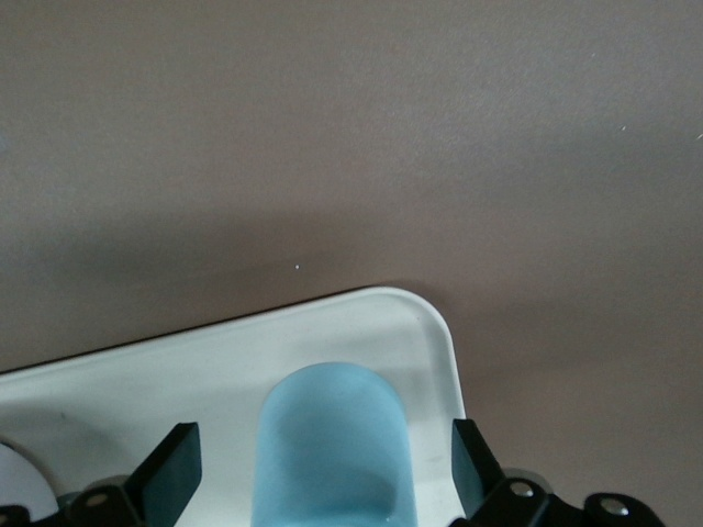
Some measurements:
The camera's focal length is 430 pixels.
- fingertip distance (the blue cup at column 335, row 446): 7 mm
